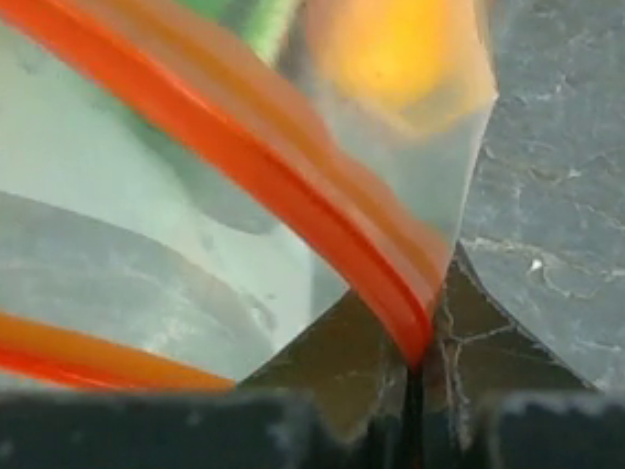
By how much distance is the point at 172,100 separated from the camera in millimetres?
73

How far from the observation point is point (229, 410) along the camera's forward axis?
0.036 m

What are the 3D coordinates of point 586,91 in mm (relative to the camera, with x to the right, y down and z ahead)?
(119, -62, 358)

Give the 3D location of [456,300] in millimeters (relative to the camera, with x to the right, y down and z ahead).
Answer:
(18, 8, 105)

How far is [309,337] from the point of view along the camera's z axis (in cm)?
9.7

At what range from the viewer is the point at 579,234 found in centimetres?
38.0

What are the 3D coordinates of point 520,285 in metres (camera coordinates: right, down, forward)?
(0.094, 0.023, 0.386)

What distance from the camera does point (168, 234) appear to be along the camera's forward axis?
259 mm

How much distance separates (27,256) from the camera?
0.360 metres

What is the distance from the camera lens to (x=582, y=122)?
362mm

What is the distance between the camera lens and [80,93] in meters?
0.235

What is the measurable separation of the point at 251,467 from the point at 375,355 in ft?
0.187

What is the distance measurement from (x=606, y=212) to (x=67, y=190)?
238 mm

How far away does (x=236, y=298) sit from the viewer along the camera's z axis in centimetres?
26.9

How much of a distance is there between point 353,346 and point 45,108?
0.169 meters
